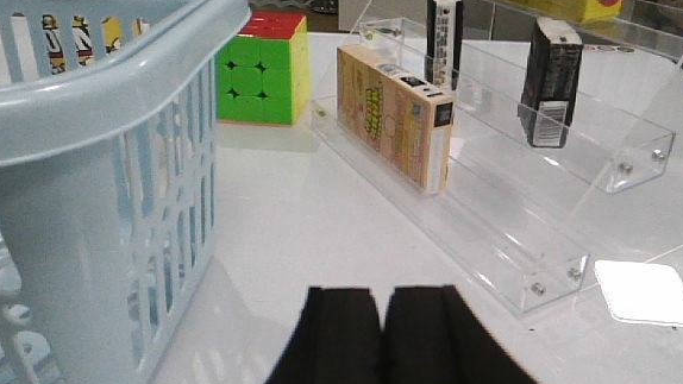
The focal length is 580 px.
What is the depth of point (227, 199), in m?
0.473
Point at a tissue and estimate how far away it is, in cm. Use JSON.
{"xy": [551, 80], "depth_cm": 37.3}
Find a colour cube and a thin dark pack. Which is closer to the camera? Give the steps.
Colour cube: at (263, 68), depth ≈ 56.5 cm
Thin dark pack: at (444, 35), depth ≈ 46.2 cm
Depths: 46.2 < 56.5
Closer: thin dark pack
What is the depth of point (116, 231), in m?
0.233
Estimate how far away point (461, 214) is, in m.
0.464
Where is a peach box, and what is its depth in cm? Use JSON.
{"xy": [394, 115], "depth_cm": 48.3}
